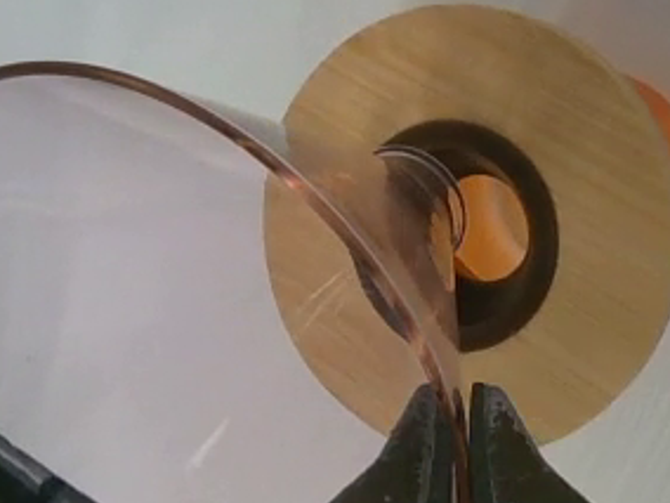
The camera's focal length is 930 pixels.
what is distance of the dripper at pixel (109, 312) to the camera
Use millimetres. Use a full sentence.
From where the picture was taken, the dripper at pixel (109, 312) is about 202 millimetres away.
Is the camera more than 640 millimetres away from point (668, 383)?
no
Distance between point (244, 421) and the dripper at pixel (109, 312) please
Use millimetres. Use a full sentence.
The distance of point (244, 421) from the dripper at pixel (109, 312) is about 37 millimetres.
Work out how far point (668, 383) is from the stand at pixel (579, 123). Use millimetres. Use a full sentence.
The actual distance between point (668, 383) and the stand at pixel (579, 123) is close to 173 millimetres.
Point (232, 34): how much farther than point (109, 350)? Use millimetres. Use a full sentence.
How much farther point (232, 34) is than point (109, 350) from the camera: 242 millimetres.
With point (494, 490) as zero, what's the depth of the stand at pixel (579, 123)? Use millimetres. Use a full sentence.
The depth gap between point (494, 490) and the farther stand at pixel (579, 123) is 127 millimetres.
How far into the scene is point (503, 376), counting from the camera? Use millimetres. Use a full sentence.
The photo places point (503, 376) at a depth of 241 millimetres.
